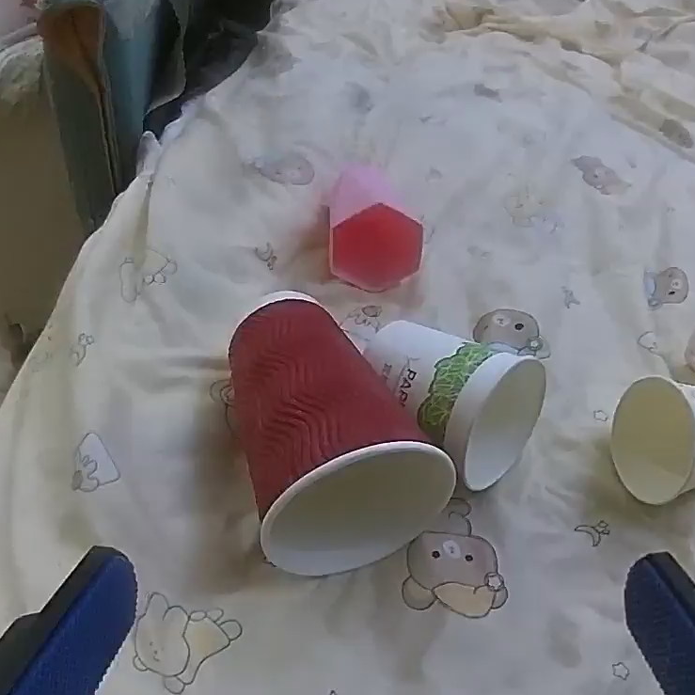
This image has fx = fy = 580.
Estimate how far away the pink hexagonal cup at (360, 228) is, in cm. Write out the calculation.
Physical span ≈ 6.2 cm
Edges: (327, 231), (422, 225)
Apparent span = √((422 − 327)² + (231 − 225)²) = 95 px
Depth = focal length × physical span / apparent span = 580 × 6.2 / 95 = 37.9 cm
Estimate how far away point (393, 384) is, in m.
0.288
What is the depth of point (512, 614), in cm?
24.8
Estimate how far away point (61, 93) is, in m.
0.432
